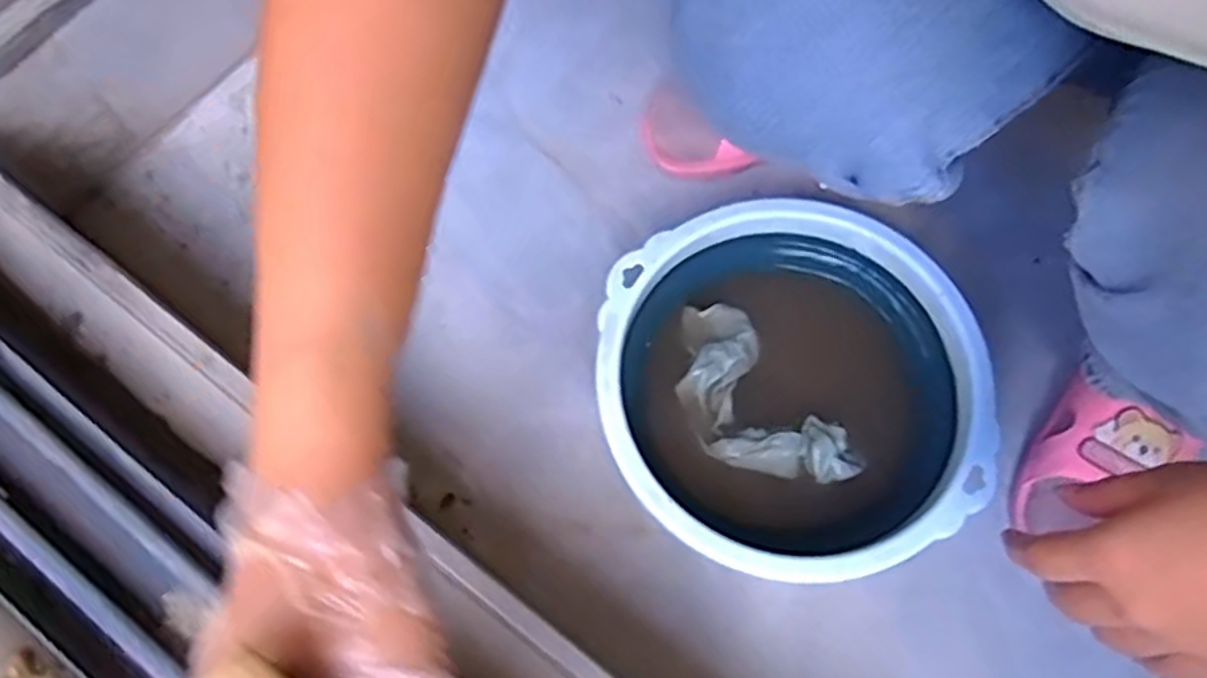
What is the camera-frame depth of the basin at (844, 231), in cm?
52.6
